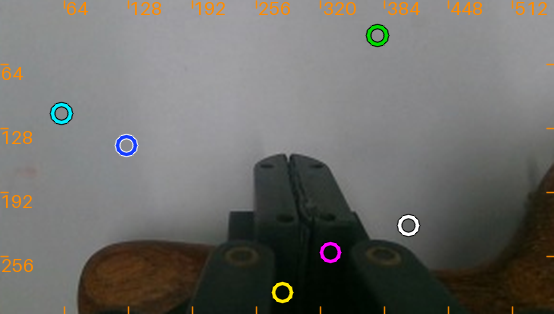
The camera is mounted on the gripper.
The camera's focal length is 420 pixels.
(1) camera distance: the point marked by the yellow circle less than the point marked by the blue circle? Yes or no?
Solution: Yes.
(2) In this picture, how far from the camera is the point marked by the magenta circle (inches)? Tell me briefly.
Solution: Close to 3.0 inches.
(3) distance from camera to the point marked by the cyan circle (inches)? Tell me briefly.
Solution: About 4.8 inches from the camera.
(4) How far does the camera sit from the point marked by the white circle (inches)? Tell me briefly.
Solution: The point marked by the white circle sits about 4.9 inches away.
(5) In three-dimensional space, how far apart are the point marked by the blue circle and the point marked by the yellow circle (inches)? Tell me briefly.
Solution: About 2.8 inches, straight-line.
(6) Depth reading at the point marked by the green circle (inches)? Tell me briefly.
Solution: Around 5.0 inches.
